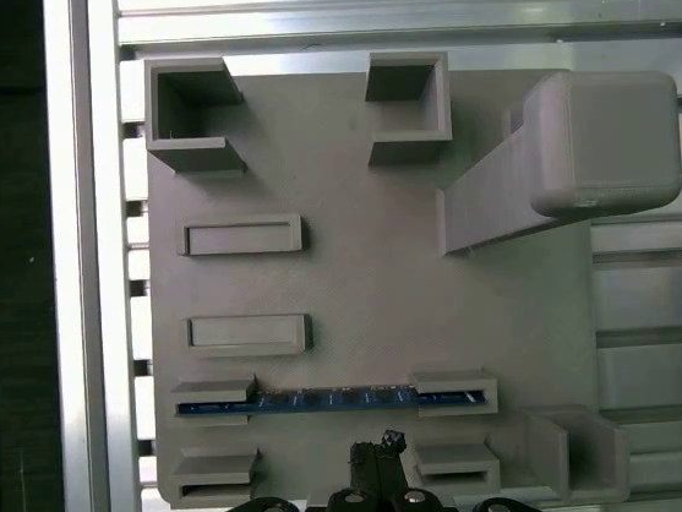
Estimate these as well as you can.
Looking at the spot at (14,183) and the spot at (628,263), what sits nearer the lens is the spot at (628,263).
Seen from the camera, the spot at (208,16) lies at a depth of 25.0 cm.
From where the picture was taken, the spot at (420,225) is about 23.8 cm away.
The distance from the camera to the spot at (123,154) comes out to 24.5 cm.
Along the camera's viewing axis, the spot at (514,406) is 23.4 cm out.
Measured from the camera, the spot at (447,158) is 24.0 cm away.
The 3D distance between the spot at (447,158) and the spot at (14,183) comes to 113.8 cm.
